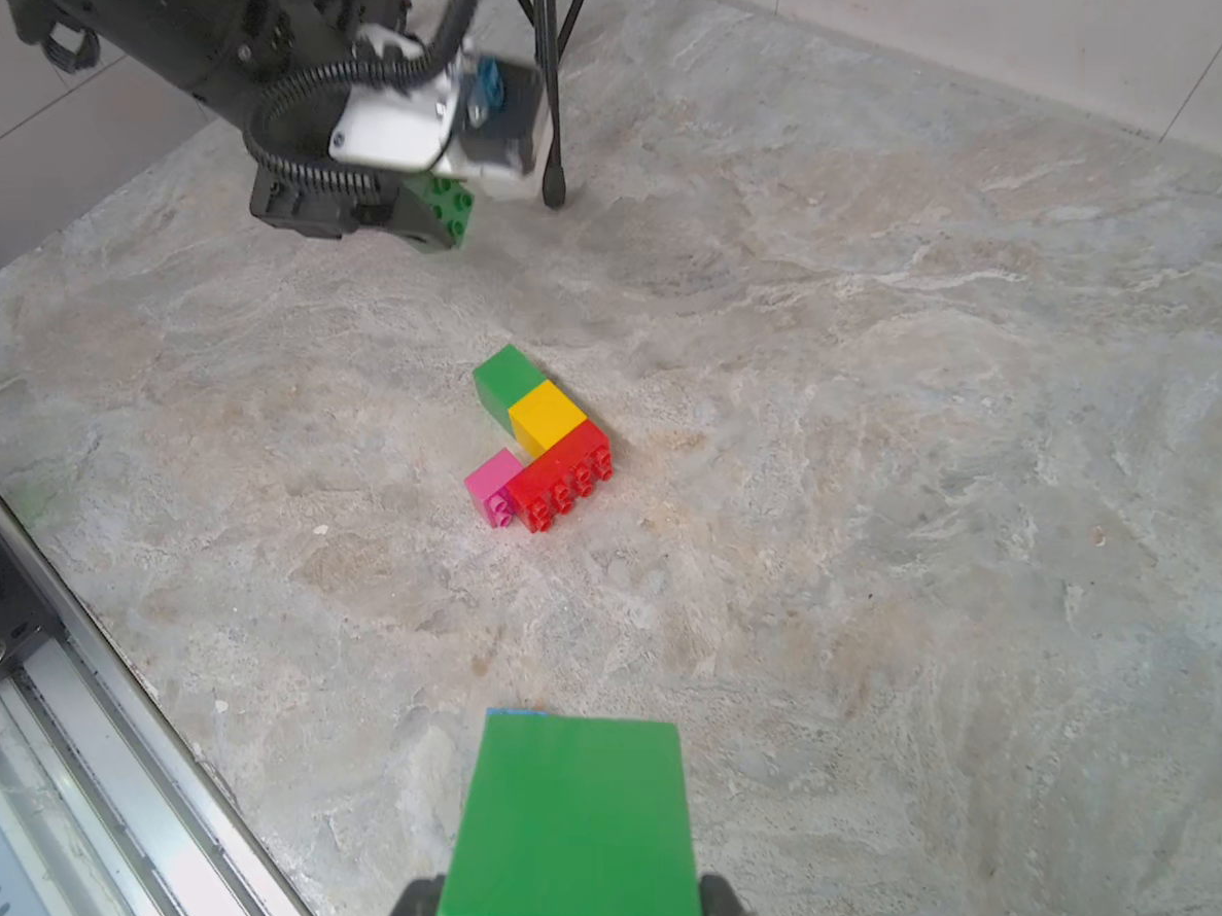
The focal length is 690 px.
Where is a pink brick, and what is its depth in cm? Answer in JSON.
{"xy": [491, 478], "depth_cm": 39.7}
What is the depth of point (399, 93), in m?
0.272
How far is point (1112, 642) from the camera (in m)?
0.345
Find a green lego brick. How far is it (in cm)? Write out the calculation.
Location: (573, 893)
Opposite edges: (441, 903), (699, 903)
Size in the image = 699 − 441 = 258 px
True size ≈ 3.1 cm
Distance = focal length × true size / size in the image = 690 × 3.1 / 258 = 8.3 cm
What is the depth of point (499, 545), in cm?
40.8
